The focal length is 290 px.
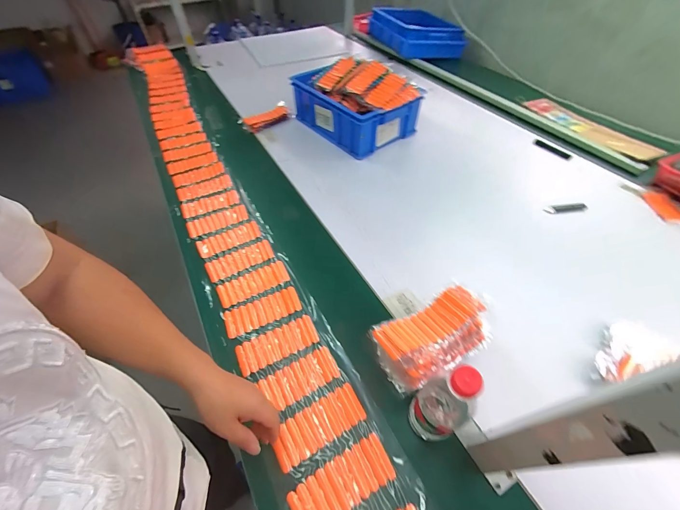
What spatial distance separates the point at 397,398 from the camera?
50.2cm

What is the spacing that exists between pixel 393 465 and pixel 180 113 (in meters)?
1.36

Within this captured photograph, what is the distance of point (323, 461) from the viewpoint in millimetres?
448

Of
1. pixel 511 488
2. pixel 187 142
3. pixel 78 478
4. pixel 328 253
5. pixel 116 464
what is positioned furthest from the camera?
pixel 187 142

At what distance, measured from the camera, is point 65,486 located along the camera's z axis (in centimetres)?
19.1

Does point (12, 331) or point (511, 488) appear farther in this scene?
point (511, 488)

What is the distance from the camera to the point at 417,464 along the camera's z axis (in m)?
0.45

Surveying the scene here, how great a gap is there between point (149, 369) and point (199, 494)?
0.15m

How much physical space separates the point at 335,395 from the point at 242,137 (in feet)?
3.25

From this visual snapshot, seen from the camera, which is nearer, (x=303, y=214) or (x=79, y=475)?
(x=79, y=475)

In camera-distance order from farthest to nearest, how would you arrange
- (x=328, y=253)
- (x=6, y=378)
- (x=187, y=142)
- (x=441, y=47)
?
(x=441, y=47), (x=187, y=142), (x=328, y=253), (x=6, y=378)

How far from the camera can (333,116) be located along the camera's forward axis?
0.97 meters

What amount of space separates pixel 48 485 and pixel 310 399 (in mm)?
359

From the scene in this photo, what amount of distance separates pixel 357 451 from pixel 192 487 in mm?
235

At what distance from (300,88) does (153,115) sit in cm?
63.4

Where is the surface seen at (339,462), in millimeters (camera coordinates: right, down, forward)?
(0, 319, 447)

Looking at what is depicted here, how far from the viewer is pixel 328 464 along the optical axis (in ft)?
1.46

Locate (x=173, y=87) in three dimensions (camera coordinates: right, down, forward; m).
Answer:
(-0.777, -0.784, 1.359)

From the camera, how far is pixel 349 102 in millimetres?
980

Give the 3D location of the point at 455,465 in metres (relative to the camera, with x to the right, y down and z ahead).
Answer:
(0.175, 0.317, 0.437)

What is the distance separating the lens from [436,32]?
1.49 m

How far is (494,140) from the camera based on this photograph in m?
1.10

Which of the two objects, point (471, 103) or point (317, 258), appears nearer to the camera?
point (317, 258)
